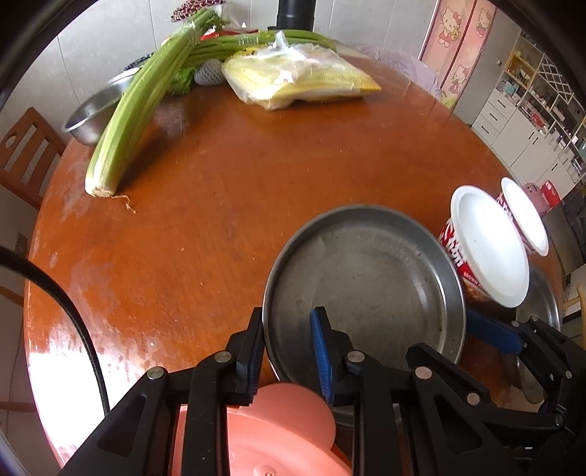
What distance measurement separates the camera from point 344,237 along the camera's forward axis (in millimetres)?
144

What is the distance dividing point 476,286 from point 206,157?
26.1 cm

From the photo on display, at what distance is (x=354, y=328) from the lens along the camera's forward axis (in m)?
0.129

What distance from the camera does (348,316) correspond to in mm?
132

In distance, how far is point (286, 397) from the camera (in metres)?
0.089

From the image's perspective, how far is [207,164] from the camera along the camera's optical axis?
198 mm

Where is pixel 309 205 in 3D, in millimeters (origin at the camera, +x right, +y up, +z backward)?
(16, 42, -183)

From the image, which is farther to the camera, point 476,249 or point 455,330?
point 476,249

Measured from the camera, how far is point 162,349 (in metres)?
0.127

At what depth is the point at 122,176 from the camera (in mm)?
190

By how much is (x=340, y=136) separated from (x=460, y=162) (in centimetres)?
20.1

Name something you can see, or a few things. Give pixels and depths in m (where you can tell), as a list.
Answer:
- desk (40, 365)
- steel plate (366, 278): 0.140 m
- celery (136, 110): 0.156 m
- bench (219, 190): 0.184 m

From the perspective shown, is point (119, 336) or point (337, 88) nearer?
point (119, 336)

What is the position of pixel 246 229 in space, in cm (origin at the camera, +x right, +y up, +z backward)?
(-3.4, 2.0, -16.9)

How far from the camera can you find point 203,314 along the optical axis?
0.140 metres

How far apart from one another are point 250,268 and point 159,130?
237 mm
